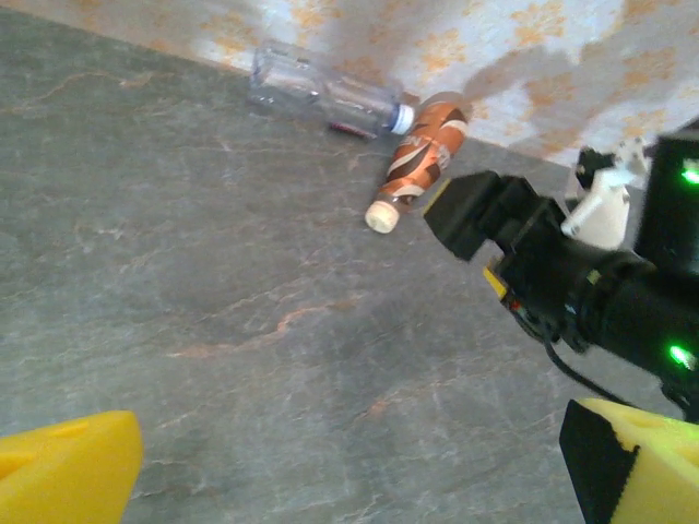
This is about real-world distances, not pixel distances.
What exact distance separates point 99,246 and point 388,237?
272 millimetres

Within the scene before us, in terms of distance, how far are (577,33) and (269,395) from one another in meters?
0.46

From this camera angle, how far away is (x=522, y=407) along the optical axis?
1.432 ft

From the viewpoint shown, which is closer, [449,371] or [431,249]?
[449,371]

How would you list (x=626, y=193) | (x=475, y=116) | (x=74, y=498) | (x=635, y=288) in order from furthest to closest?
1. (x=475, y=116)
2. (x=626, y=193)
3. (x=635, y=288)
4. (x=74, y=498)

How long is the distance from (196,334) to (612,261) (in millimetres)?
306

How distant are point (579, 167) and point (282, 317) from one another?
26.5cm

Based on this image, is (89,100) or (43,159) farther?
(89,100)

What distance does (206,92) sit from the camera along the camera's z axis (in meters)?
0.45

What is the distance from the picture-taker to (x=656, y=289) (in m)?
0.22

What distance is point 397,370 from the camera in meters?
0.41

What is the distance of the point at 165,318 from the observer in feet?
1.17

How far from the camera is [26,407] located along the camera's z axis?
0.30 m

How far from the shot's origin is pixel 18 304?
1.065 feet

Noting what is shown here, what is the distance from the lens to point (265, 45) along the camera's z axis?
0.45 meters

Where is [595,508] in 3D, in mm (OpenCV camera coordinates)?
(48, 47, 82)

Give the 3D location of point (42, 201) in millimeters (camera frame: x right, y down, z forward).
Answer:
(-254, -52, 358)
